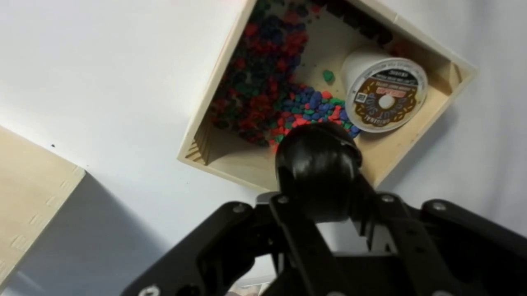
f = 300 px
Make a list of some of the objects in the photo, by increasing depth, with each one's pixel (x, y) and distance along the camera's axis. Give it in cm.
small colored pebble: [250, 29], 20.5 cm
wooden box: [206, 147], 20.6 cm
wooden box: [35, 182], 22.5 cm
small colored pebble: [328, 75], 22.8 cm

